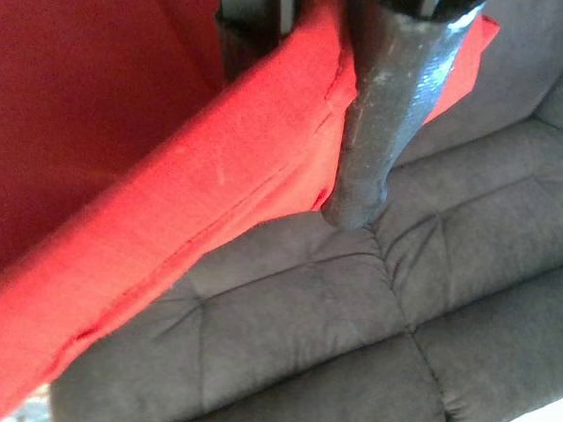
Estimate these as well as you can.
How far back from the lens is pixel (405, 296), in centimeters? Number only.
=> 74.3
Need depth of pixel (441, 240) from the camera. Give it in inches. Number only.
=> 31.4
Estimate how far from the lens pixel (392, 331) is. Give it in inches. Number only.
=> 28.2
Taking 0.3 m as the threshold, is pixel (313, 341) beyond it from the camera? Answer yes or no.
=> yes
